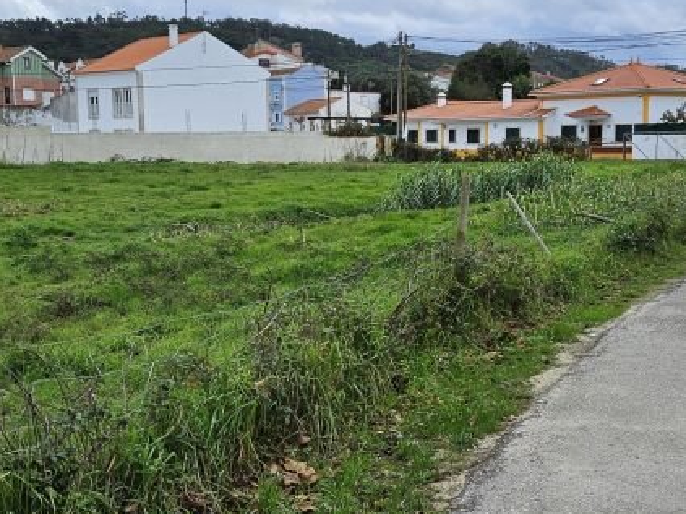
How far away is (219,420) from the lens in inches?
222

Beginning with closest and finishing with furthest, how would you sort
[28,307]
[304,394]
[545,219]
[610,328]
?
[304,394] → [610,328] → [28,307] → [545,219]

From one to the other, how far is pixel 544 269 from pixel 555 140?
4347 cm

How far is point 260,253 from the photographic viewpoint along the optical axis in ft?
56.2

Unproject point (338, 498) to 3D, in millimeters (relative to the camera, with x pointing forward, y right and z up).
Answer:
(5414, -22, -1194)

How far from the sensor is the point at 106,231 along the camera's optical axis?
69.0 ft

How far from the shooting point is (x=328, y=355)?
678cm

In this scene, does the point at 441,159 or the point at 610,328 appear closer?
the point at 610,328

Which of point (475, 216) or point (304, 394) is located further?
point (475, 216)

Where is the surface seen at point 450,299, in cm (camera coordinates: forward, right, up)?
(888, 87, -34)

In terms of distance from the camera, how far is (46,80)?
7995 cm

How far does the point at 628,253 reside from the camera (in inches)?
542

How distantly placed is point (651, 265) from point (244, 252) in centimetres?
658

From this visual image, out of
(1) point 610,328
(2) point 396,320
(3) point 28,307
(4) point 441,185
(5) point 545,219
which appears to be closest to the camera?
(2) point 396,320

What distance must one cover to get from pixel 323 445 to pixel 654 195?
10.9m

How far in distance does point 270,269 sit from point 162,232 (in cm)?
528

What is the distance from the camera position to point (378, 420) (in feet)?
22.4

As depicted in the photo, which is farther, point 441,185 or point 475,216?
point 441,185

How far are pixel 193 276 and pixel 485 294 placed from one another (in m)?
7.01

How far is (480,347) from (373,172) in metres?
27.9

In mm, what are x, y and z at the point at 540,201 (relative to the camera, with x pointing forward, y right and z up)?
(18063, 3286, 916)

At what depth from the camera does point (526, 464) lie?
19.3 ft

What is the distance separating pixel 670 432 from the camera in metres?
6.35
